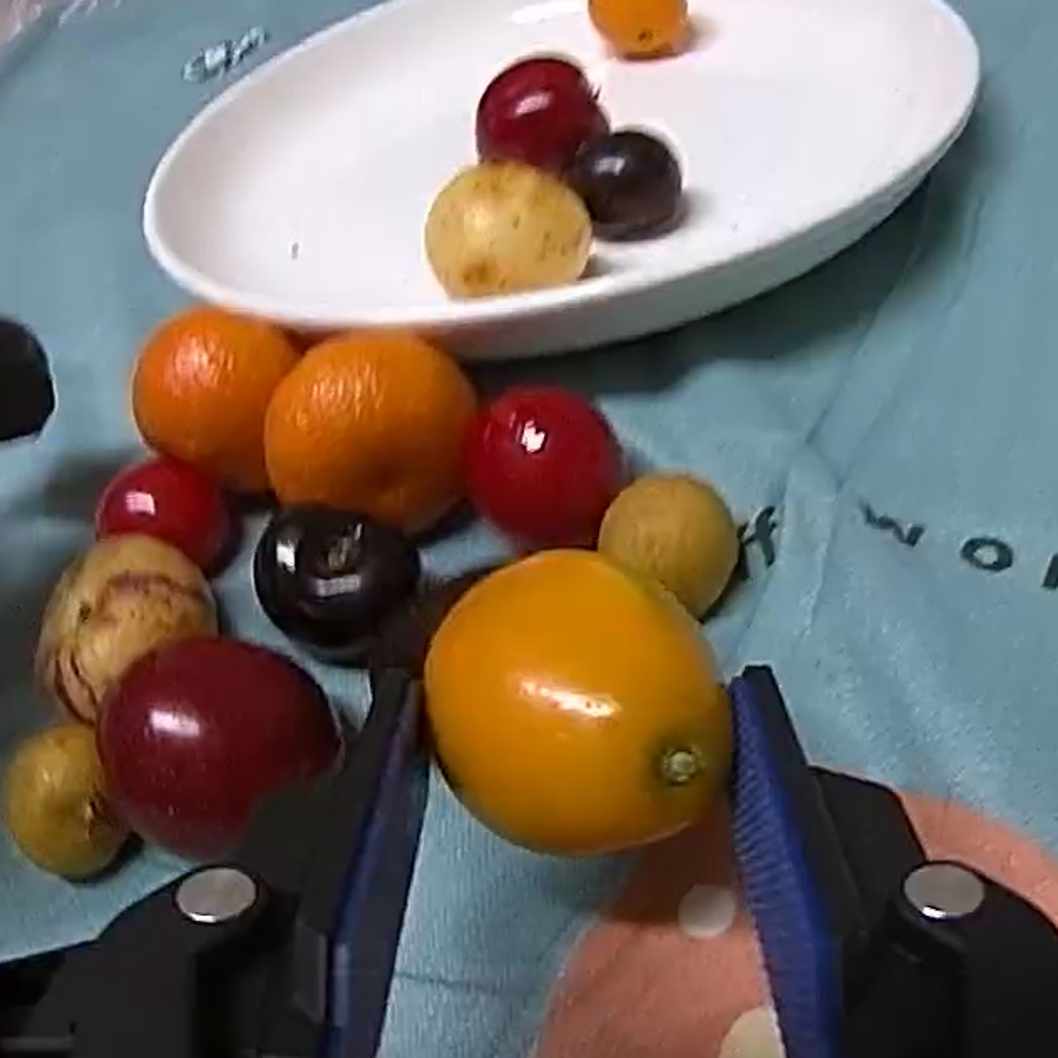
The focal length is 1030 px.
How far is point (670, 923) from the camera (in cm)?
14.0
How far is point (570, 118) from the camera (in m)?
0.278
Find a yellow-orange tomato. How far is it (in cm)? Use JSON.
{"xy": [575, 702], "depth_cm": 10.6}
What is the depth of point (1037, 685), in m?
0.154
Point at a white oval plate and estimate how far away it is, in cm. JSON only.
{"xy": [826, 82], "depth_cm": 31.8}
